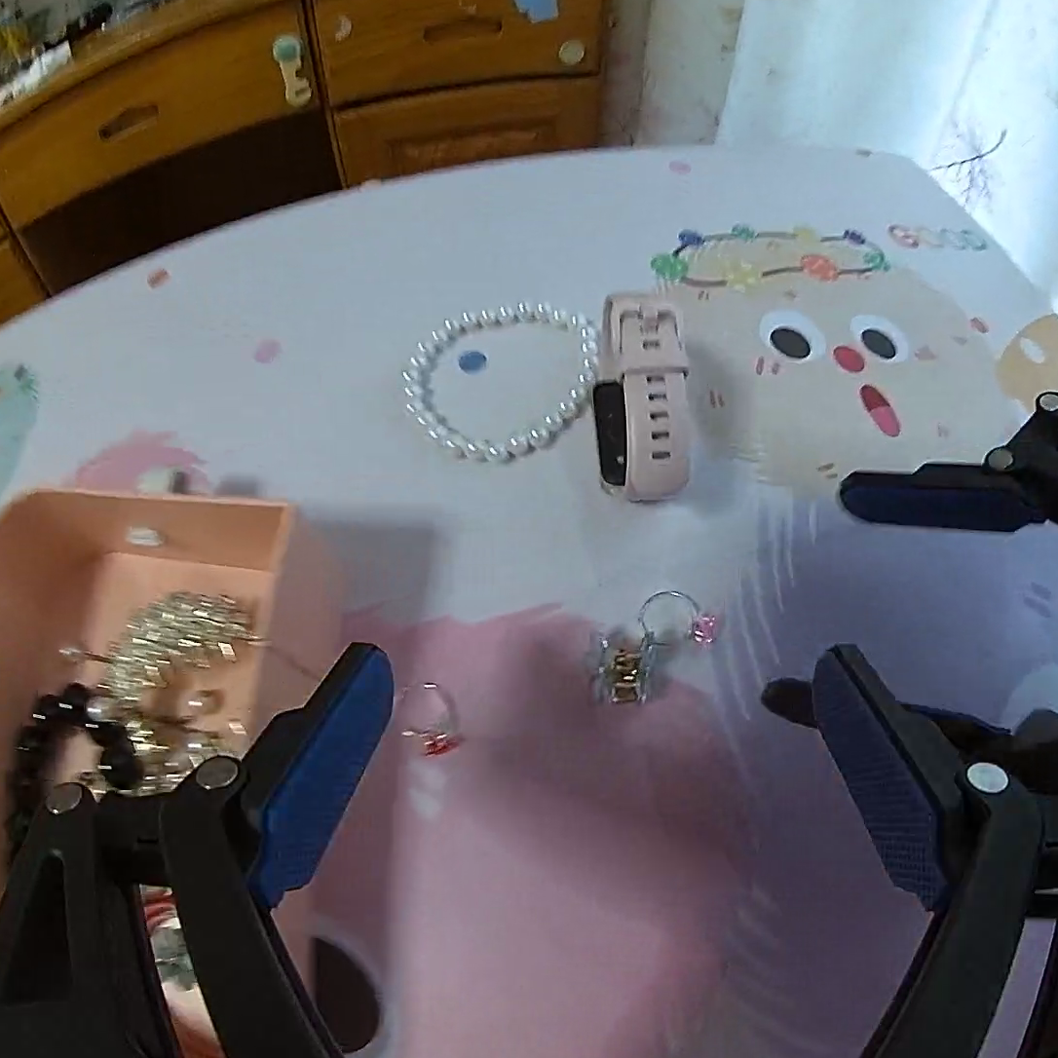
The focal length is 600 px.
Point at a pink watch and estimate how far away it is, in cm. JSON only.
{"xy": [639, 396], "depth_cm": 15.2}
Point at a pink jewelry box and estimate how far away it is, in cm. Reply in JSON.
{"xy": [82, 563], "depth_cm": 15.9}
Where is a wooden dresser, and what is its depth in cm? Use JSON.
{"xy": [439, 49], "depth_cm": 52.5}
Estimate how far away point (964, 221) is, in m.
0.308
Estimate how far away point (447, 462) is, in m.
0.197
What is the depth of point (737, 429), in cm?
21.0
